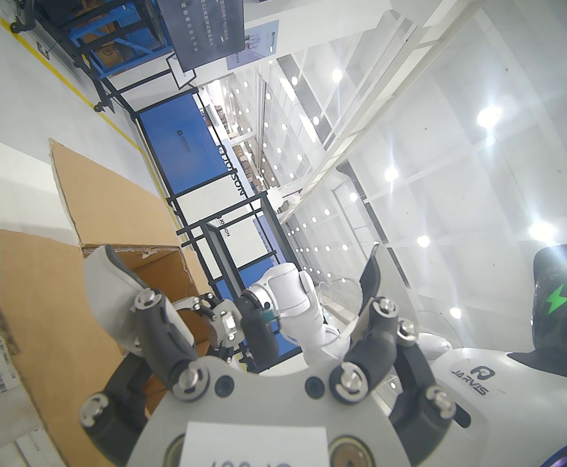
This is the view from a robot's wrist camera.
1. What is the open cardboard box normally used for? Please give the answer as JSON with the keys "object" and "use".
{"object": "cardboard box", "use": "packing, storing or shipping items"}
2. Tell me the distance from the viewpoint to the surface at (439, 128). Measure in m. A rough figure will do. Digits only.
3.7
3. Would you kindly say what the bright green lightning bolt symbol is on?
A black part of the robot
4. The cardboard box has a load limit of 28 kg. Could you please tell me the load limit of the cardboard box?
28 kg
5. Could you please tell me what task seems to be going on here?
Robot handling a cardboard box
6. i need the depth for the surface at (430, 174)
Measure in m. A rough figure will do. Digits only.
4.1
